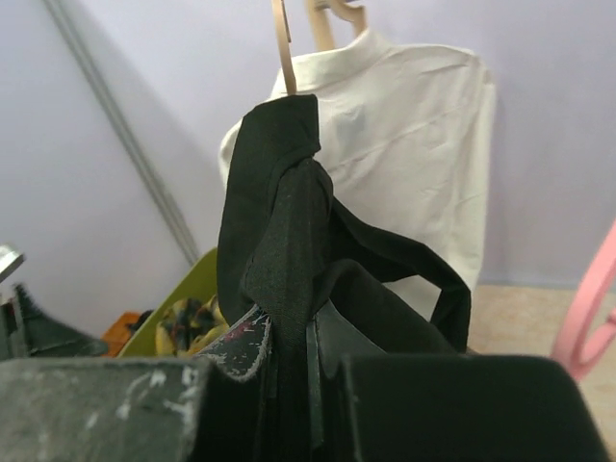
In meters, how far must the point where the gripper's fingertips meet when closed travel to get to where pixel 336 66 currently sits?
0.36

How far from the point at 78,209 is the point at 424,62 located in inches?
31.91

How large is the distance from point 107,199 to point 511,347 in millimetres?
943

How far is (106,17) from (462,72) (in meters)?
0.76

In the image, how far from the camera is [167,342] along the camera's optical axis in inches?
26.15

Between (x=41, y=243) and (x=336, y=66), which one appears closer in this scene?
(x=336, y=66)

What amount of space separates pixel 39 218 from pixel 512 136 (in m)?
0.95

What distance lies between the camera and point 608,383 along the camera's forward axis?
1.750 ft

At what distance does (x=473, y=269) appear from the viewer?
0.64m

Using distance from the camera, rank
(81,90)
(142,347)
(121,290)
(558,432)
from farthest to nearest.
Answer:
(121,290)
(81,90)
(142,347)
(558,432)

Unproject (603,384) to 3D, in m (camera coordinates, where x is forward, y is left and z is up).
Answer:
(0.534, -0.424, -0.215)

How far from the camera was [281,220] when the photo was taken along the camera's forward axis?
0.451 ft

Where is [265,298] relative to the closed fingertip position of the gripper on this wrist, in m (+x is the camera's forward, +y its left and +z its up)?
(-0.038, 0.009, 0.001)

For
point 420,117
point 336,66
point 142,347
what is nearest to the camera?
point 336,66

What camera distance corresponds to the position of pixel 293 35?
68.4 cm

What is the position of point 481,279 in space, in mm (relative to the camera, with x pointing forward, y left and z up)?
(772, -358, -93)

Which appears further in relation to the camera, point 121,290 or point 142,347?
point 121,290

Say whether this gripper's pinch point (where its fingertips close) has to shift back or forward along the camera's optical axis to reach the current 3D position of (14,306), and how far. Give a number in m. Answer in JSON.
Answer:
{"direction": "forward", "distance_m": 0.257}

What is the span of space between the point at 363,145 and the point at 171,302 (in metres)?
0.48

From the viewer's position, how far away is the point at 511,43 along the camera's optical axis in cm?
55.3

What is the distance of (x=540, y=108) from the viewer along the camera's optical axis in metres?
0.58

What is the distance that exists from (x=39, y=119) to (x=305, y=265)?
93.5 cm

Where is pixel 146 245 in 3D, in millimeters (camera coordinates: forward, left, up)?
(1042, 447, -32)

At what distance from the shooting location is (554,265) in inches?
28.15

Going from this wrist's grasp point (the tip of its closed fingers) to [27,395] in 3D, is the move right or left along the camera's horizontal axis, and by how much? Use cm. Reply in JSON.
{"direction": "left", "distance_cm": 2.0}

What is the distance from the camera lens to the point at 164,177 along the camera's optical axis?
3.426ft
